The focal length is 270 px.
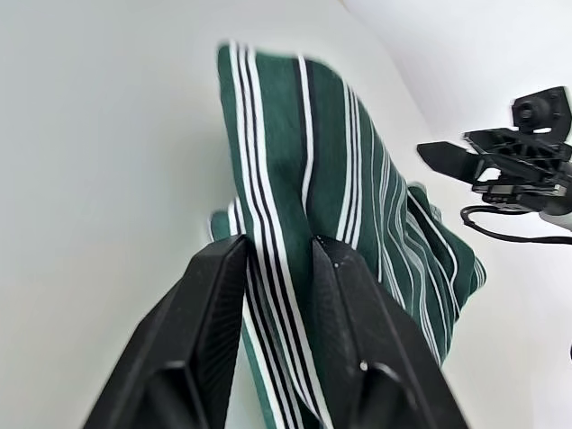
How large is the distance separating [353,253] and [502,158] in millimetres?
225

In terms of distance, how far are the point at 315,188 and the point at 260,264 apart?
1.40 inches

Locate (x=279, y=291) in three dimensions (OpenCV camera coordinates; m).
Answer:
(-0.002, 0.026, 0.091)

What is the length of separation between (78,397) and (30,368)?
0.063 ft

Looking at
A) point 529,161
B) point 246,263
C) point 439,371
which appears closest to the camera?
point 439,371

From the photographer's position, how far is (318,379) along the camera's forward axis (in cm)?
8.9

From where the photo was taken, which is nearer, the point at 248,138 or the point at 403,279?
the point at 248,138

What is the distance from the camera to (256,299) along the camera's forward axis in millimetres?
98

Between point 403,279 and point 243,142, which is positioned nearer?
point 243,142

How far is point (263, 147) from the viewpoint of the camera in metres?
0.097

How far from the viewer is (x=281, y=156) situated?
9.8cm

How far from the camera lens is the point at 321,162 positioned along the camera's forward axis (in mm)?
106

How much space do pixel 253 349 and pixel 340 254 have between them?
0.057 meters

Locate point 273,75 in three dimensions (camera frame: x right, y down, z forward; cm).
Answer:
(-0.4, -4.9, 9.9)

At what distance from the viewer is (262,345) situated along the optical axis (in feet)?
0.322

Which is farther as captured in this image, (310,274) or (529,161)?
(529,161)

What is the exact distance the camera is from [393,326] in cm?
5.6

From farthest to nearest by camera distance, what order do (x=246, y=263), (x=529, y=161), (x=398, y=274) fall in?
(x=529, y=161), (x=398, y=274), (x=246, y=263)

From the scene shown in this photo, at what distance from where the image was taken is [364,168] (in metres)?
0.128

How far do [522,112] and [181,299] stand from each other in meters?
0.318

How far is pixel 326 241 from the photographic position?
83mm

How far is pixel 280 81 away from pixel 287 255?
0.203 feet

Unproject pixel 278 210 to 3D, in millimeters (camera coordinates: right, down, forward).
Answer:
(-2, -1, 90)
